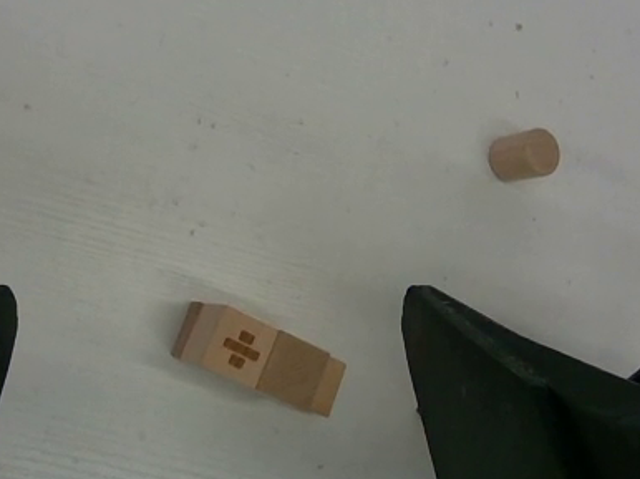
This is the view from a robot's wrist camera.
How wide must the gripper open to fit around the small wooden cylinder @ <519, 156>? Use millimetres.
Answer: approx. 28 mm
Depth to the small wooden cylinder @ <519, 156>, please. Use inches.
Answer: approx. 15.6 in
